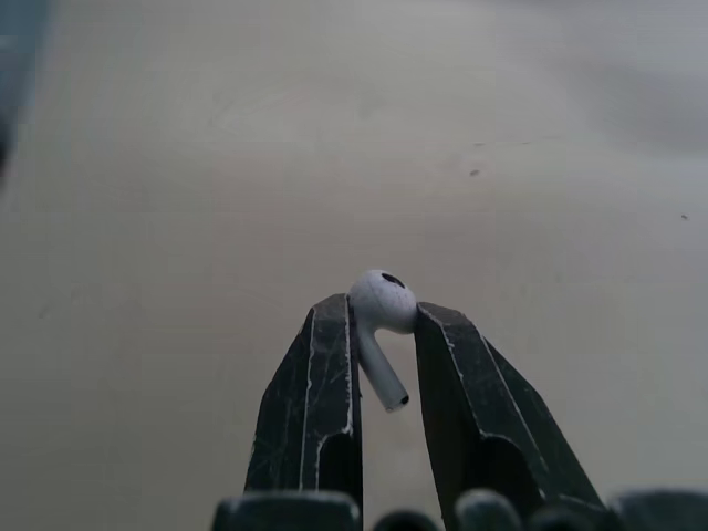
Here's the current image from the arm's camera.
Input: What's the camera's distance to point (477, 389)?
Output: 2.5 in from the camera.
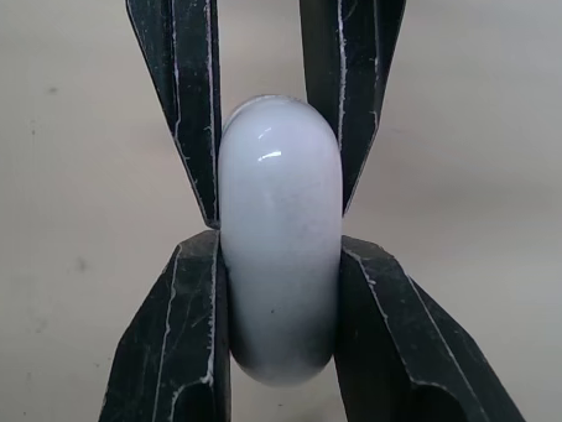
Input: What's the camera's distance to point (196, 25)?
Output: 3.5 in from the camera.
